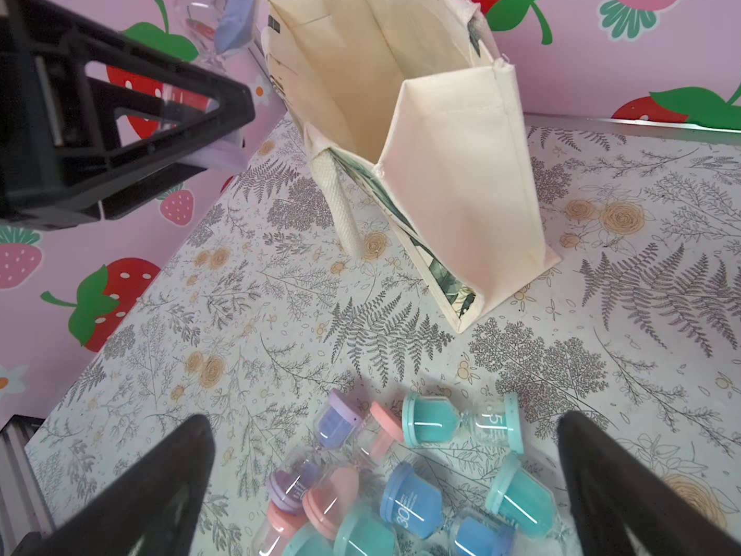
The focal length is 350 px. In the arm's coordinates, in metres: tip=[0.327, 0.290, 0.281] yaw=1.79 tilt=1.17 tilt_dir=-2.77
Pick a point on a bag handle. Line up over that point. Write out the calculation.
Bag handle: pixel (321, 163)
Spot straight below the gripper: (489, 502)
Error right in the image ≈ -0.053 m
Error up in the image ≈ 0.156 m
Image right, in the arm's axes = (cos(yaw), sin(yaw)) = (cos(1.79), sin(1.79)) = (-0.217, 0.976)
Image up, in the arm's axes = (-sin(yaw), cos(yaw)) = (-0.976, -0.217)
Move = error right · image right + error up · image up = -0.053 · (-0.217, 0.976) + 0.156 · (-0.976, -0.217) = (-0.141, -0.086) m
Goal = tip + move = (0.327, 0.290) + (-0.141, -0.086) = (0.186, 0.204) m
Length of the move = √((-0.141)² + (-0.086)²) = 0.165 m
Lined up before moving (within 0.02 m)? 0.165 ≥ 0.02, so no
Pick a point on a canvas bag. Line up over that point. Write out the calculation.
Canvas bag: pixel (446, 142)
Spot straight below the gripper: (489, 502)
Error right in the image ≈ 0.024 m (measured in the arm's xy plane; from this camera angle, the point appears left of the landing spot)
Error up in the image ≈ 0.180 m
Image right, in the arm's axes = (cos(yaw), sin(yaw)) = (cos(1.79), sin(1.79)) = (-0.217, 0.976)
Image up, in the arm's axes = (-sin(yaw), cos(yaw)) = (-0.976, -0.217)
Move = error right · image right + error up · image up = 0.024 · (-0.217, 0.976) + 0.180 · (-0.976, -0.217) = (-0.181, -0.016) m
Goal = tip + move = (0.327, 0.290) + (-0.181, -0.016) = (0.146, 0.274) m
Length of the move = √((-0.181)² + (-0.016)²) = 0.182 m
Lined up before moving (within 0.02 m)? 0.182 ≥ 0.02, so no
